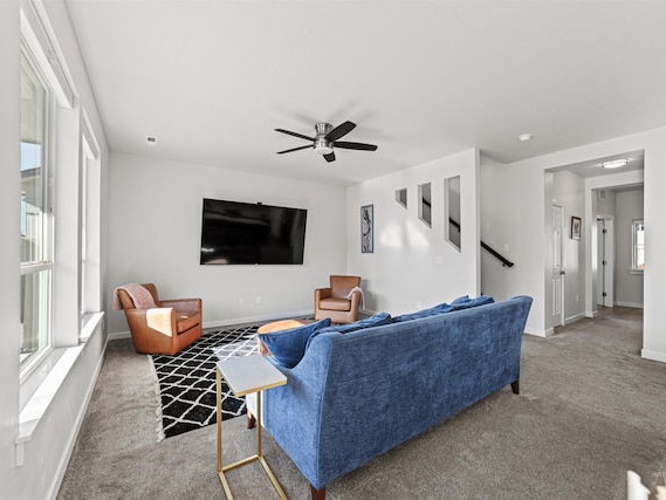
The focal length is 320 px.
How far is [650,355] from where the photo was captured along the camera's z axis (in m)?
3.61

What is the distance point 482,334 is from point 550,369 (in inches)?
64.9

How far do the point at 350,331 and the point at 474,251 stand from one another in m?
3.18

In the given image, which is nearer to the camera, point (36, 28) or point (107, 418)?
point (36, 28)

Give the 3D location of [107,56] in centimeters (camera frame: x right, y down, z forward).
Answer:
(-165, -141, 234)

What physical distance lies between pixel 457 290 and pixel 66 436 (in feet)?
14.1

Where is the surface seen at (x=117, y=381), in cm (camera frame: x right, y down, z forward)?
(-200, 122, 298)

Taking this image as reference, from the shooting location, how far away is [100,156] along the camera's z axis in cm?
342

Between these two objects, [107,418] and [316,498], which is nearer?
[316,498]

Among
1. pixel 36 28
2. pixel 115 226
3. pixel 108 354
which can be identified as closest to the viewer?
pixel 36 28

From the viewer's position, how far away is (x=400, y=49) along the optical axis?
2221 mm

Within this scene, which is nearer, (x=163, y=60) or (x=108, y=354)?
(x=163, y=60)

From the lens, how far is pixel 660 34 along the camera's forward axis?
6.73 feet

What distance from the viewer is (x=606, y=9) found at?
1.86 m

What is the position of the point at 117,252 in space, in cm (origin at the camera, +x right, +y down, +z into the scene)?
(-302, 3, 450)

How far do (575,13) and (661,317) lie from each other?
3533 mm

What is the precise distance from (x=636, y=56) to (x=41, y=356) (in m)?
4.40

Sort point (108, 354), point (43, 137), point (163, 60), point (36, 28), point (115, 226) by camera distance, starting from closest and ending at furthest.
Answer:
point (36, 28)
point (43, 137)
point (163, 60)
point (108, 354)
point (115, 226)

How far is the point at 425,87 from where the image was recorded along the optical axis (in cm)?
270

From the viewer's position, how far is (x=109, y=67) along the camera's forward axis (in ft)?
8.09

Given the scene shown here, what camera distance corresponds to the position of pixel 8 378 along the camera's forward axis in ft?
3.66

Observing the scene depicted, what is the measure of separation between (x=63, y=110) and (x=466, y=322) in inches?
121

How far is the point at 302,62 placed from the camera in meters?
2.38
